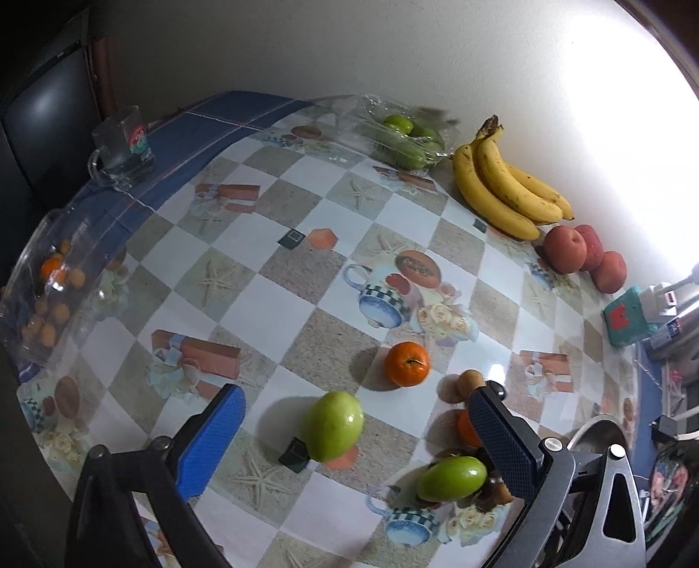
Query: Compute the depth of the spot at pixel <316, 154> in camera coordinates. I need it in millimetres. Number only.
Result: 333
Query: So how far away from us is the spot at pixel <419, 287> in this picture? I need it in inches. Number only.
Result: 10
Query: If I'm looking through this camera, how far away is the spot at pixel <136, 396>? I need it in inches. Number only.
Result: 7
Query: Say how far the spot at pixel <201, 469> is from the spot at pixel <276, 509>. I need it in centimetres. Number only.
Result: 14
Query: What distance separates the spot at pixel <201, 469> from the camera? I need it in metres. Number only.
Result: 0.06
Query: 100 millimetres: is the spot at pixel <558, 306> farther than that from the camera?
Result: Yes.
